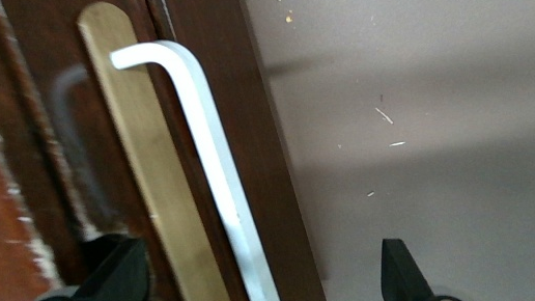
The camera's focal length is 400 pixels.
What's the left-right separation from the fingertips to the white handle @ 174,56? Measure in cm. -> 3.4 to the left
